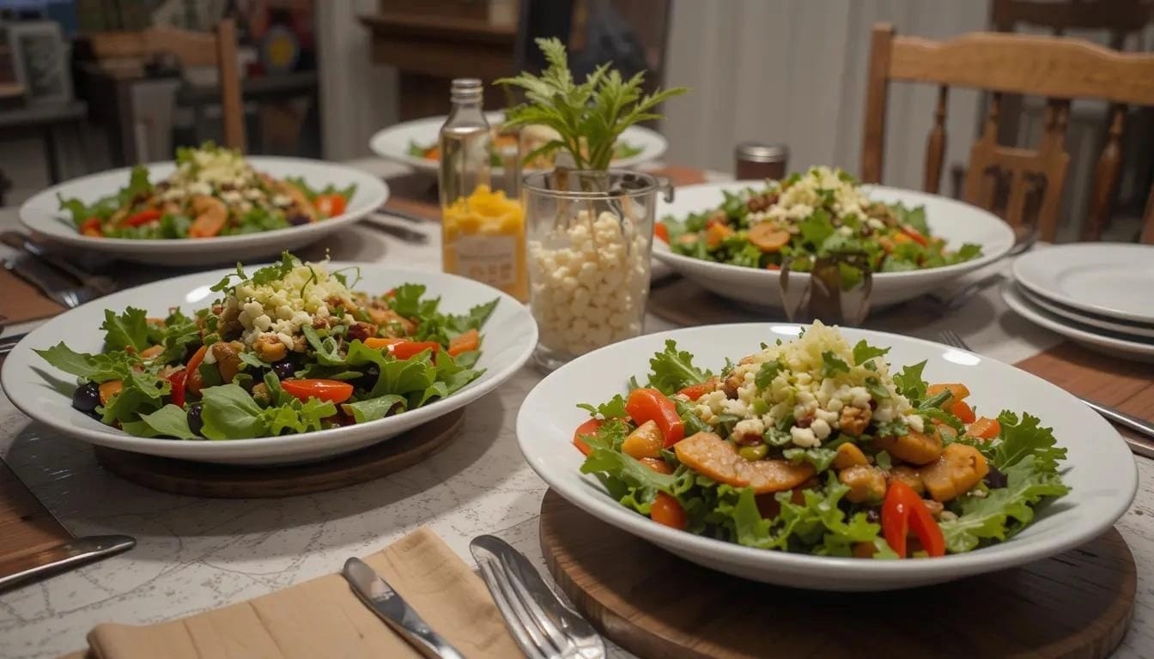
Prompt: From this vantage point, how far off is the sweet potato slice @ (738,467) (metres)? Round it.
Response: 0.72

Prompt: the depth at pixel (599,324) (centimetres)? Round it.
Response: 96

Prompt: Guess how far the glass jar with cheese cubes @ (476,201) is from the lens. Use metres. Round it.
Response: 1.07

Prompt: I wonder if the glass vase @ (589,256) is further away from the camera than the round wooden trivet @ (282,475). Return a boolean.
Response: true

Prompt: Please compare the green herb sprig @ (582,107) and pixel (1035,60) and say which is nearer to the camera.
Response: green herb sprig @ (582,107)

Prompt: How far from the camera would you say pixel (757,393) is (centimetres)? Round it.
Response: 75

